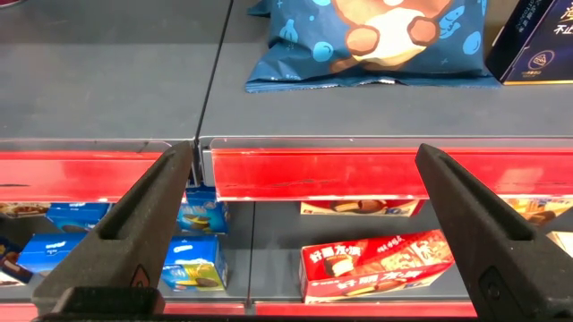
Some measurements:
> Does the red strip at x=312, y=170 appear deeper in the image than pixel x=126, y=271? Return a boolean.
True
> How much more remote from the camera is pixel x=117, y=74 than pixel x=99, y=266?
19.4 centimetres
> In this picture, how far from the camera is the blue snack bag at x=372, y=40?
20.5 centimetres
